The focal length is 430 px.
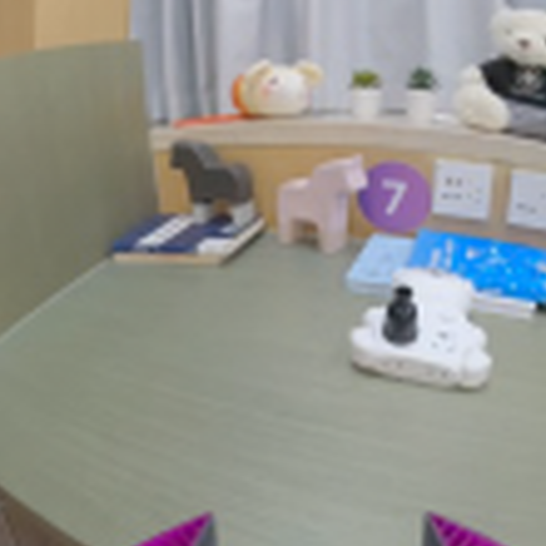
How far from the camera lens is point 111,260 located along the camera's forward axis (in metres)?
0.741

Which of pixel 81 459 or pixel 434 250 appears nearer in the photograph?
pixel 81 459

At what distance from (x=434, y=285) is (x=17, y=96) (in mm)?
621

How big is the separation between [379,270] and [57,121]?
54.6 cm

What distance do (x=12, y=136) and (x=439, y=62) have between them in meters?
0.875

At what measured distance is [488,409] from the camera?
0.336 meters

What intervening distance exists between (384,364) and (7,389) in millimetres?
426

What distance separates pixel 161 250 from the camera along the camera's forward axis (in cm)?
68.7

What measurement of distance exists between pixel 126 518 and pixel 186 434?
9.5 centimetres

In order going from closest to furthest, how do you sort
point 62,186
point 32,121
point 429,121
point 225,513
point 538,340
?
point 225,513 → point 538,340 → point 32,121 → point 62,186 → point 429,121

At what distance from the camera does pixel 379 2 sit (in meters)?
0.960

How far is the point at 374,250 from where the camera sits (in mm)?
628

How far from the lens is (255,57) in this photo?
1.025 m

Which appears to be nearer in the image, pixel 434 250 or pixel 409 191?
pixel 434 250

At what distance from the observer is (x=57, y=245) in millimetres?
638

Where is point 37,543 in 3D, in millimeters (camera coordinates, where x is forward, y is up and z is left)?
(1018, -798, 781)

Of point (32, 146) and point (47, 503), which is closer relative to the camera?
point (47, 503)

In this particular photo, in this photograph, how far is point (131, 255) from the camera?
71.4 cm

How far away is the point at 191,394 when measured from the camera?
39.6 centimetres

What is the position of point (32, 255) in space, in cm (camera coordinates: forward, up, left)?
(59.3, 4.2, 36.9)

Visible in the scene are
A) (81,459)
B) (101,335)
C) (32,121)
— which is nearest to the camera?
(81,459)

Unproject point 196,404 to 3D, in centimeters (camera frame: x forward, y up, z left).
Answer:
(38.4, -11.9, 7.3)

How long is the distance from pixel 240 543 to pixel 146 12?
1.374 metres
